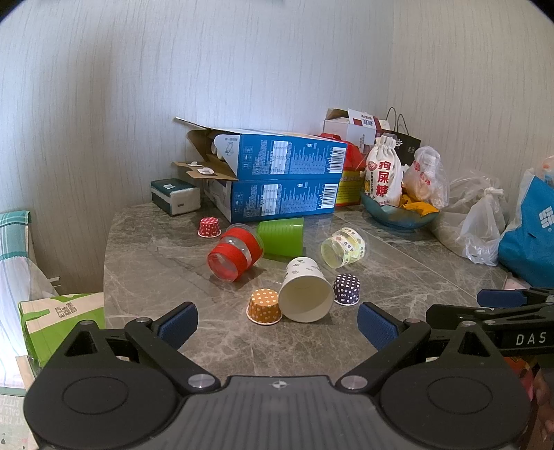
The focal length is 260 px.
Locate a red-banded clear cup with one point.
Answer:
[235, 254]

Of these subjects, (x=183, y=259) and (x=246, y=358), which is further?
(x=183, y=259)

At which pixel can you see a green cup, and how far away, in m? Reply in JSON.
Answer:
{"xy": [282, 235], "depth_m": 0.445}

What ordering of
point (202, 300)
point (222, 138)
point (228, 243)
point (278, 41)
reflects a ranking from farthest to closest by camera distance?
point (278, 41) → point (222, 138) → point (228, 243) → point (202, 300)

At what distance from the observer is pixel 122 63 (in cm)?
46.3

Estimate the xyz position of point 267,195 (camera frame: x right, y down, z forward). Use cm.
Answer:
(-2.0, -11.4, 59.0)

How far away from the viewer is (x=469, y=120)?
27.87 inches

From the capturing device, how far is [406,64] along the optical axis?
0.855 m

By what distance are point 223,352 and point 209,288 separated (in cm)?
12.4

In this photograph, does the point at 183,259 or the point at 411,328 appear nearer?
the point at 411,328

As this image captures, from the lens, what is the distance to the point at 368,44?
0.811m

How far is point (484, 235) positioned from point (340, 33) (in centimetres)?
87.5

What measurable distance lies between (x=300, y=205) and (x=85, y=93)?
2.176ft

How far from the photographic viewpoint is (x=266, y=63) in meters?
0.676

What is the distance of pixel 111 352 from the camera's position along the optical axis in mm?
64

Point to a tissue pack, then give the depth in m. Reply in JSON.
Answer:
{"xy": [175, 199], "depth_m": 0.583}

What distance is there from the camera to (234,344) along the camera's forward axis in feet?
0.934

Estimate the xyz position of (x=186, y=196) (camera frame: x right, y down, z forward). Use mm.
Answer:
(-221, -117, 599)

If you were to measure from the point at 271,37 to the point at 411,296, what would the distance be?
0.827m

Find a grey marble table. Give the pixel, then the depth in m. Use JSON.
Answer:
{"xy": [145, 270], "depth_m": 0.393}

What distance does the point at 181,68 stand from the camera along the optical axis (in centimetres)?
55.8

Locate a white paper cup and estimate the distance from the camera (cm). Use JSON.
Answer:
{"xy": [305, 293], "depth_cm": 31.3}

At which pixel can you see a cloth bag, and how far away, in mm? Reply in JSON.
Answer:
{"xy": [384, 180], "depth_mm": 605}
